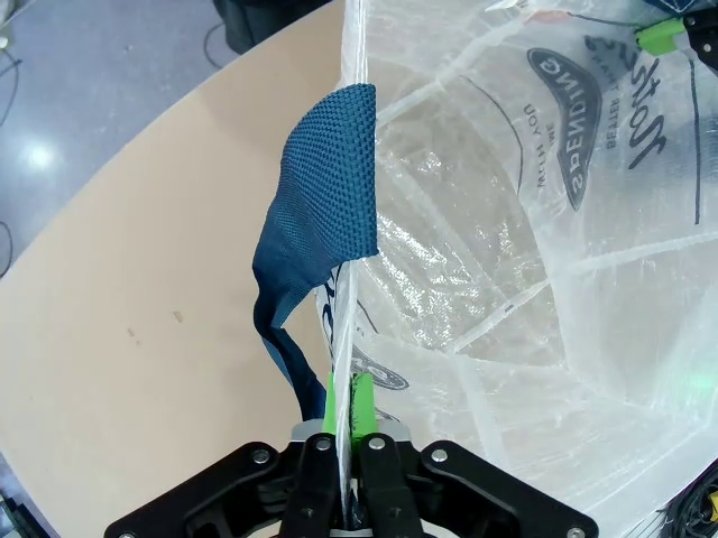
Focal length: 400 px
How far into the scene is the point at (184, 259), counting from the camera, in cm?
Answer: 38.2
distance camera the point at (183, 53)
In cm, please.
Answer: 123.7
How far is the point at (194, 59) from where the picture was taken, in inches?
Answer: 48.7
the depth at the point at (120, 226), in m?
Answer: 0.381
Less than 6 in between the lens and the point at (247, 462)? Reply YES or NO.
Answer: YES
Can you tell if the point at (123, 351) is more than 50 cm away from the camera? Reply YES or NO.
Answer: NO
